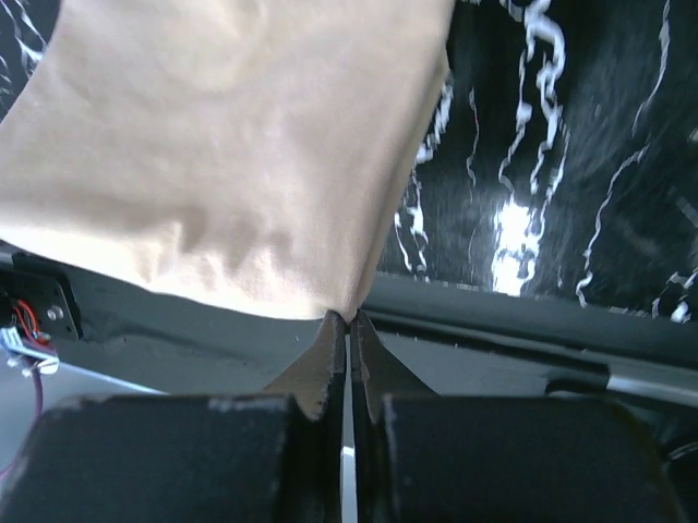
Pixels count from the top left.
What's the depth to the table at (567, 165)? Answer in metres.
0.214 m
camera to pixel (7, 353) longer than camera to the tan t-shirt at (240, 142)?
Yep
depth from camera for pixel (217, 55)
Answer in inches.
9.0 in
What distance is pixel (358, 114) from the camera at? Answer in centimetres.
20.2 cm
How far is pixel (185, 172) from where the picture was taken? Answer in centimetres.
22.6 cm
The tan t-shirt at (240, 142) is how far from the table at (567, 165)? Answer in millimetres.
168 mm
